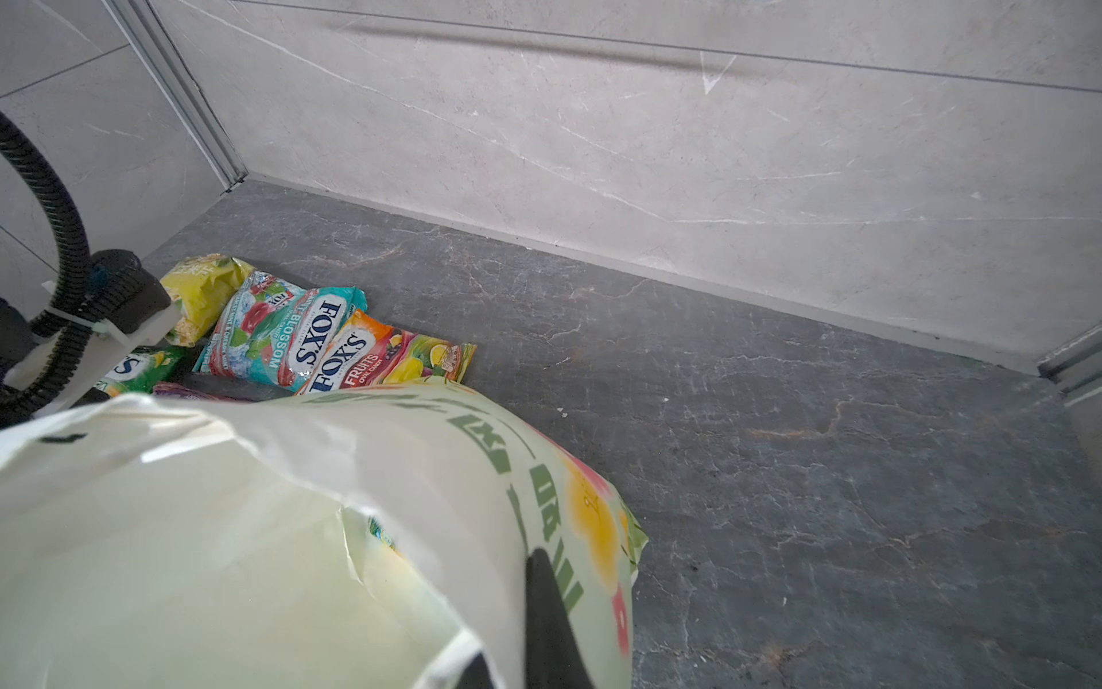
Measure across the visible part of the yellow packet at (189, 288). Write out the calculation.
True span ≈ 7.4 cm
Opposite edges: (168, 273), (221, 312)
Apparent span = √((221 - 168)² + (312 - 273)²) = 66 px
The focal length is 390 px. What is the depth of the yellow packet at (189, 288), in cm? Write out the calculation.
Distance from the camera = focal length · true span / apparent span = 390 · 7.4 / 66 = 43.7 cm
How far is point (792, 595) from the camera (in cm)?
29.8
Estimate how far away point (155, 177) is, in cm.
60.2
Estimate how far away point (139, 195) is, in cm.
58.9
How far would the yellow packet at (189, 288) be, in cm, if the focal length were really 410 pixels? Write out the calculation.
Distance from the camera = focal length · true span / apparent span = 410 · 7.4 / 66 = 46.0 cm
